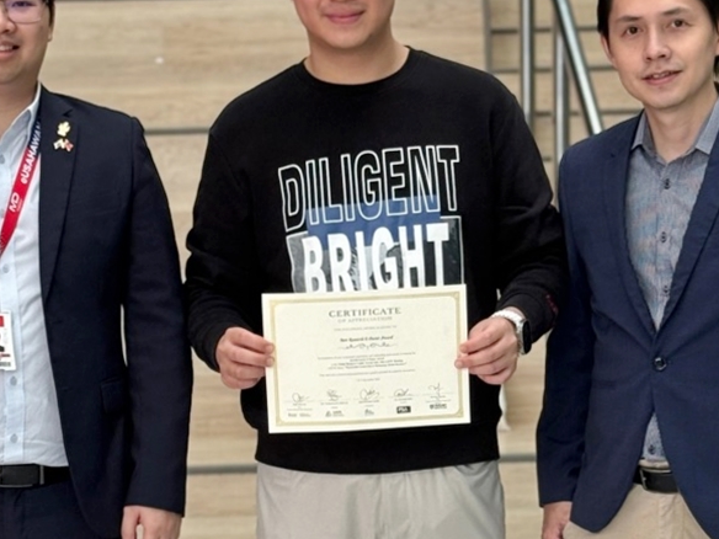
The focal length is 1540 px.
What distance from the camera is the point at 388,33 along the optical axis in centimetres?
218

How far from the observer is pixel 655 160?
2197 mm

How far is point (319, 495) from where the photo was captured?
2130 mm

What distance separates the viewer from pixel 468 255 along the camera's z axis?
217 cm

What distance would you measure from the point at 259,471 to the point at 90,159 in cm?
52

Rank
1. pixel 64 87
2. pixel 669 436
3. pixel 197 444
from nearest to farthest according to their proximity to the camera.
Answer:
pixel 669 436 < pixel 197 444 < pixel 64 87

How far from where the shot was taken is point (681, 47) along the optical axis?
6.92 feet

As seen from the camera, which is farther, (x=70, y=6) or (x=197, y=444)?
(x=70, y=6)

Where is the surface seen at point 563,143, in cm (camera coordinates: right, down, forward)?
(56, -35, 423)

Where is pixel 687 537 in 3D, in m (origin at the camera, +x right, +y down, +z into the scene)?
(0.45, 0.37, 2.11)

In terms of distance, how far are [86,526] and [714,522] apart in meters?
0.87

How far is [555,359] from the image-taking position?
227 centimetres

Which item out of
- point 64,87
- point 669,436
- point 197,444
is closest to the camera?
point 669,436

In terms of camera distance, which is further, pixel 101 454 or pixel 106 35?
pixel 106 35

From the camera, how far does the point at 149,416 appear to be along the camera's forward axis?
7.26 ft

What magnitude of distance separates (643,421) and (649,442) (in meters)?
0.05

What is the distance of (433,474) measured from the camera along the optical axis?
2.13m

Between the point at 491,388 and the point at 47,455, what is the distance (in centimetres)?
64

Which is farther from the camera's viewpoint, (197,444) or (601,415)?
(197,444)

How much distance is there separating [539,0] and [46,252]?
13.1 ft

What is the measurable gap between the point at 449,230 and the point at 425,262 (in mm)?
57

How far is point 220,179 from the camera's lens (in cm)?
220

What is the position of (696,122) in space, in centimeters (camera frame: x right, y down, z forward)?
(47, -21, 216)
